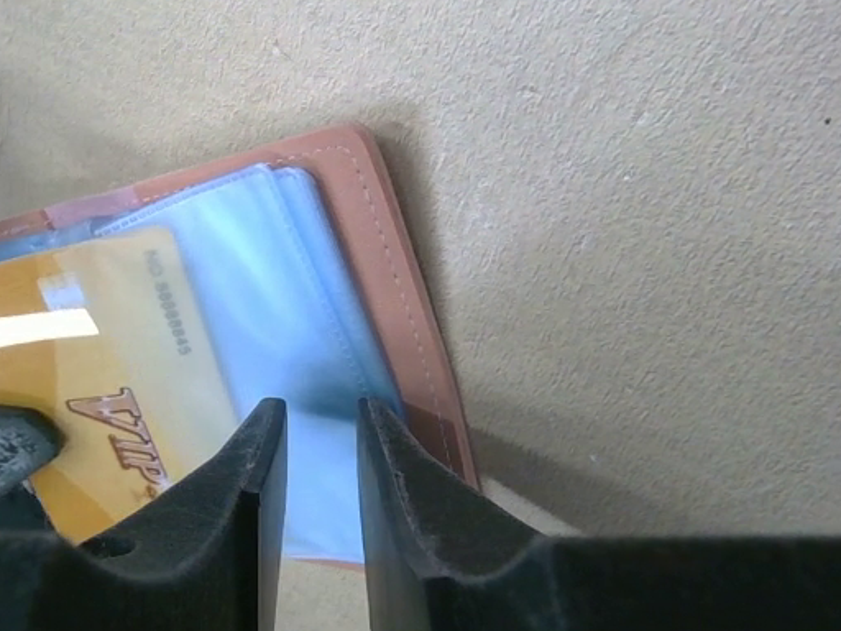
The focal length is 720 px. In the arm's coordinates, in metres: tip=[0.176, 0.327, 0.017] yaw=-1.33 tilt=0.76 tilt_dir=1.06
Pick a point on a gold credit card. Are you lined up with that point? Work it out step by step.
Gold credit card: at (78, 331)
Going straight down, the gripper lands at: (330, 406)
Error right in the picture ≈ -0.050 m
Error up in the picture ≈ 0.013 m
Picture right, in the arm's axes = (cos(yaw), sin(yaw)) = (cos(-1.33), sin(-1.33)) = (0.238, -0.971)
Picture up, in the arm's axes = (-sin(yaw), cos(yaw)) = (0.971, 0.238)
Move = error right · picture right + error up · picture up = -0.050 · (0.238, -0.971) + 0.013 · (0.971, 0.238) = (0.001, 0.052) m
Target = tip + move = (0.176, 0.327) + (0.001, 0.052) = (0.177, 0.379) m
Length of the move = √(0.001² + 0.052²) = 0.052 m
Lined up (within 0.02 m)? 0.052 ≥ 0.02, so no
